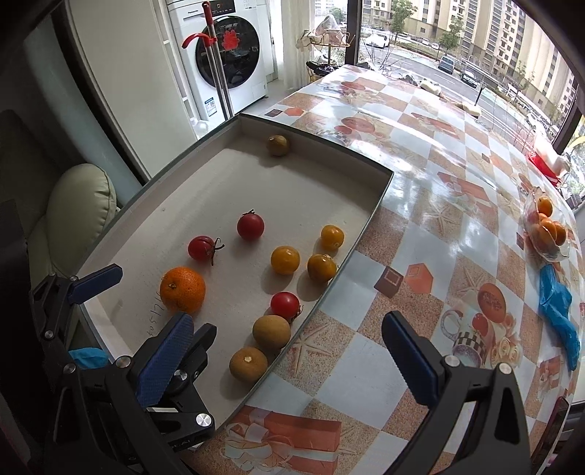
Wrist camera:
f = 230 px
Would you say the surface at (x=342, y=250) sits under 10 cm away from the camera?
No.
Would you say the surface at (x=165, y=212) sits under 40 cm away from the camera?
Yes.
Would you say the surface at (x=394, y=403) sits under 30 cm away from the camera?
Yes.
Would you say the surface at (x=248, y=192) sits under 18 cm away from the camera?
No.
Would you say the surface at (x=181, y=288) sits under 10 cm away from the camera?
No.
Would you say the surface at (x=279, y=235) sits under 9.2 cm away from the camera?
No.
